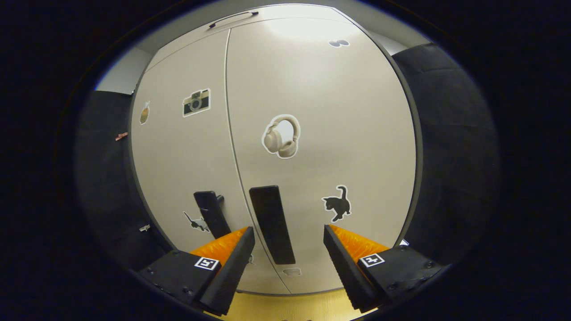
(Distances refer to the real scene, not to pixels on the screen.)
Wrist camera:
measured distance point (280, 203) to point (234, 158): 8.0 centimeters.
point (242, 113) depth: 15.0 centimeters.
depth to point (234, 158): 16.1 centimeters.
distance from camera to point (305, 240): 18.4 centimeters.
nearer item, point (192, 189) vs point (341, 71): Point (341, 71).
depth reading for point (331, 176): 16.2 centimeters.
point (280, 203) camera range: 13.7 centimeters.
